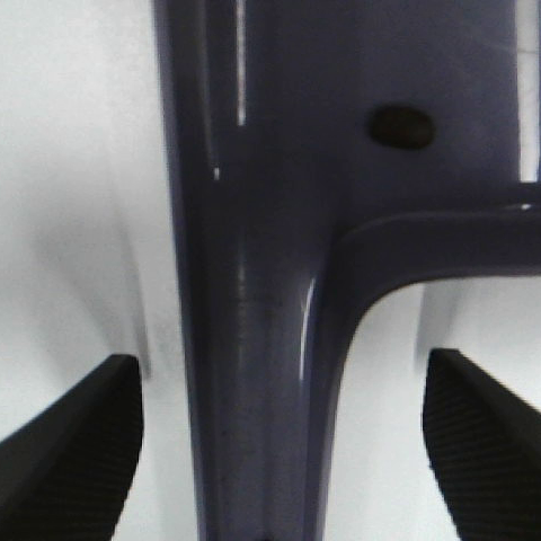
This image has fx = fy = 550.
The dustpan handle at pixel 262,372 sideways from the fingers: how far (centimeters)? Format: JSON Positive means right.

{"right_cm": -0.4}

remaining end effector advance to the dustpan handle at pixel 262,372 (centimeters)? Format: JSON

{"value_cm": 1.3}

